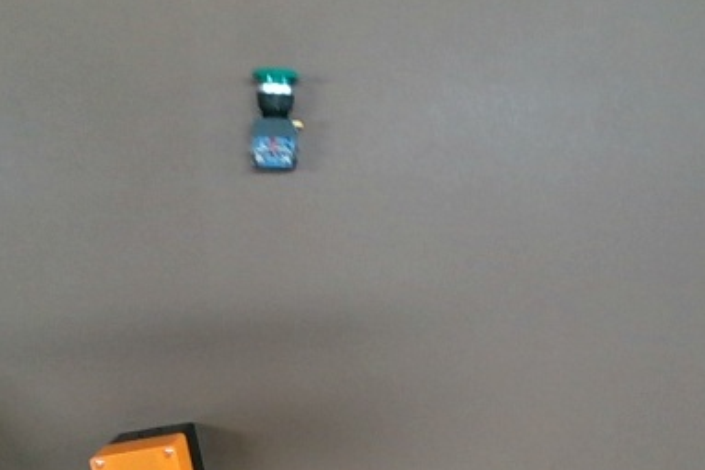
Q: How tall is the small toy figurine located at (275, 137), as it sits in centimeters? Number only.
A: 2.6
